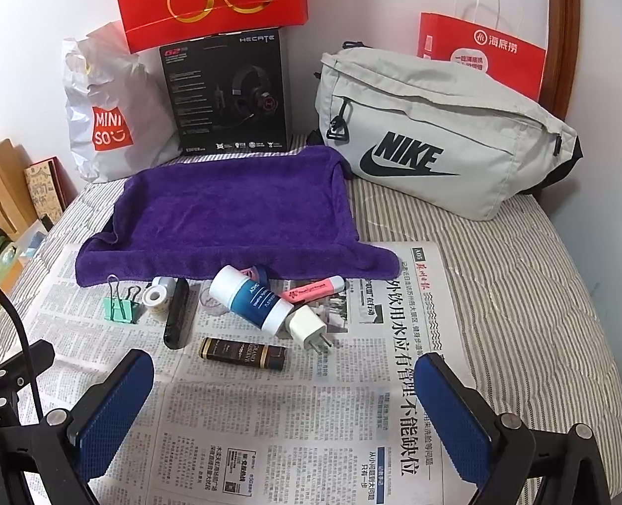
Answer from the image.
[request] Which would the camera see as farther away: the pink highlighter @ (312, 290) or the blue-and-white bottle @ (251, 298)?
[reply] The pink highlighter
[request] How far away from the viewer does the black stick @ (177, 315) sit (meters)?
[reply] 0.281 m
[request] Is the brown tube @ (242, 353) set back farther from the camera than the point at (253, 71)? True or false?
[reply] False
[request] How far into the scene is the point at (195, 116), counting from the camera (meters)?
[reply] 0.495 m
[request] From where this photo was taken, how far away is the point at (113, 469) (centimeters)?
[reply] 17.3 cm
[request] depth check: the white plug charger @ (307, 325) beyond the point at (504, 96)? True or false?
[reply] False
